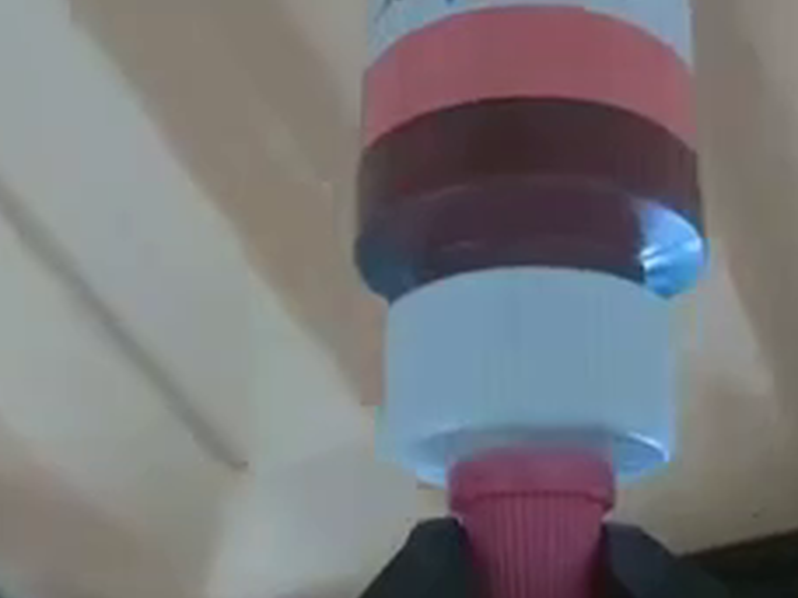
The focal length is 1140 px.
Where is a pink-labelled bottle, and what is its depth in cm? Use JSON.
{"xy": [530, 246], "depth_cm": 10.3}
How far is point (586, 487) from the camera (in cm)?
10.2
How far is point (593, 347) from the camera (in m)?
0.102
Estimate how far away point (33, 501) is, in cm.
30.8
